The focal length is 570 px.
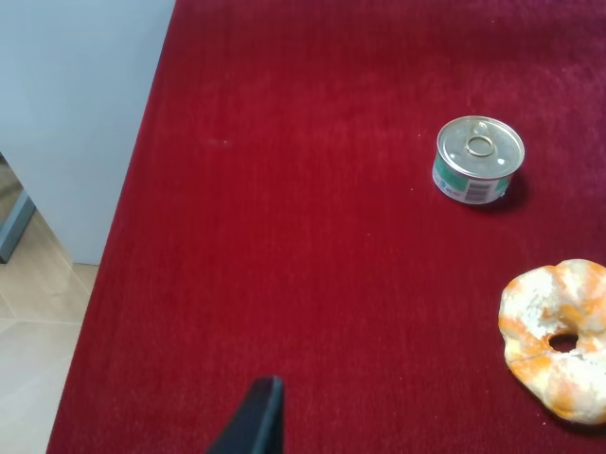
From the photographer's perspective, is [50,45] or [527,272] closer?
[527,272]

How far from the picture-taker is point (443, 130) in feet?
1.469

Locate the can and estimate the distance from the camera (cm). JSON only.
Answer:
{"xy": [478, 161], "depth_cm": 43.2}

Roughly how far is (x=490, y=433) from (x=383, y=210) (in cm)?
17.8

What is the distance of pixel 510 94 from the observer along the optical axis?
0.524 metres

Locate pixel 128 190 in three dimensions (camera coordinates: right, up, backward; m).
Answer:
(-0.144, 0.032, -0.458)

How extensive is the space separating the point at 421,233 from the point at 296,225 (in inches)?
3.74

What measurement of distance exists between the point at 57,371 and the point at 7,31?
0.703m

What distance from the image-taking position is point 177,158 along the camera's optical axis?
0.481m

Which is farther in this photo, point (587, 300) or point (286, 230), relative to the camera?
point (286, 230)

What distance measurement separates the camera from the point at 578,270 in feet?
1.209

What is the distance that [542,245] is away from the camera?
0.427 metres

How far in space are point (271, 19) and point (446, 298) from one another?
1.166ft

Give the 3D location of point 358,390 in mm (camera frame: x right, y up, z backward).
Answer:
(31, -101, -363)

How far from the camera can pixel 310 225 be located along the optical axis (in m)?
0.439

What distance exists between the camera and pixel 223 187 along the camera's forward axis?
46.2 centimetres

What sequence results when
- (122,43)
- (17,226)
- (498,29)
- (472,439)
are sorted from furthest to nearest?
(17,226)
(122,43)
(498,29)
(472,439)

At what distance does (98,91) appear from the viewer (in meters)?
0.879
